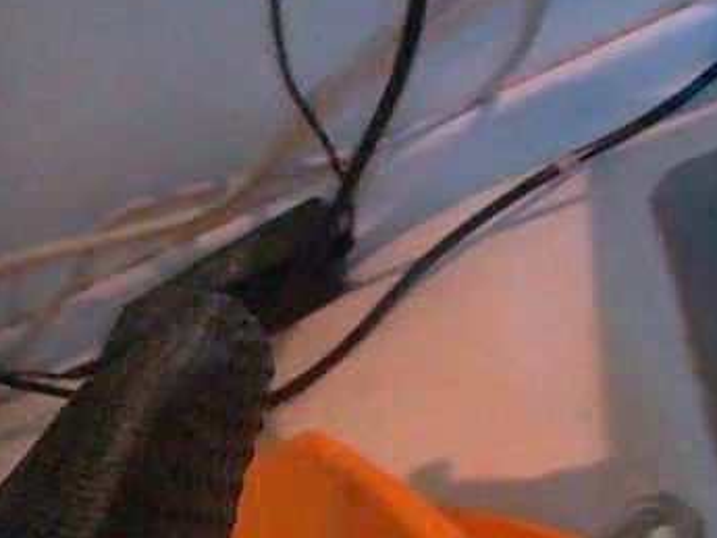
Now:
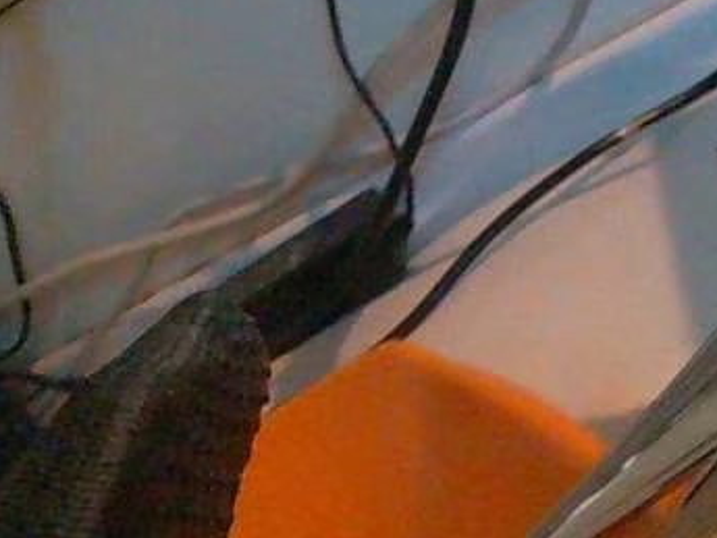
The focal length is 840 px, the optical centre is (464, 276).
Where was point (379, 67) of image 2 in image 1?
[323, 89]
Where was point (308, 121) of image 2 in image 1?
[252, 130]
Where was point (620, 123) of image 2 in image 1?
[558, 155]
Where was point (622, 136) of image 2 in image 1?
[560, 168]
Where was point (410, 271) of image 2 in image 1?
[350, 286]
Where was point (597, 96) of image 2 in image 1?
[539, 123]
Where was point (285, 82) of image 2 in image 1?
[229, 92]
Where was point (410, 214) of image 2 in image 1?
[351, 231]
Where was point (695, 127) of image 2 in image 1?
[630, 166]
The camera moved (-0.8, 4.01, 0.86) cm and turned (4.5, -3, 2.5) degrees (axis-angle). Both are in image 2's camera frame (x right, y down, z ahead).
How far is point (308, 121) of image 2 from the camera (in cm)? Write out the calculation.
In image 1: (252, 130)
Lens distortion: small
With the camera's turn undone = (252, 130) rotated by (-4.5, 3, -2.5) degrees = (296, 207)
Parallax in y = 207 - 121 = 86 px
Pixels from centre = 207 - 276 = -69 px
Depth = (focal length × move down - pixels from centre × move ahead) / parallax = (840 × 4.01 - (-69) × 0.86) / 86 = (3368.4 - (-59.34)) / 86 = 3427.74 / 86 = 39.9 cm
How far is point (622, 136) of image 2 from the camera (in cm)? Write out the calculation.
In image 1: (560, 168)
Lens distortion: small
With the camera's turn undone = (560, 168) rotated by (-4.5, 3, -2.5) degrees = (601, 229)
Parallax in y = 229 - 136 = 93 px
Pixels from centre = 229 - 276 = -47 px
Depth = (focal length × move down - pixels from centre × move ahead) / parallax = (840 × 4.01 - (-47) × 0.86) / 93 = (3368.4 - (-40.42)) / 93 = 3408.82 / 93 = 36.7 cm
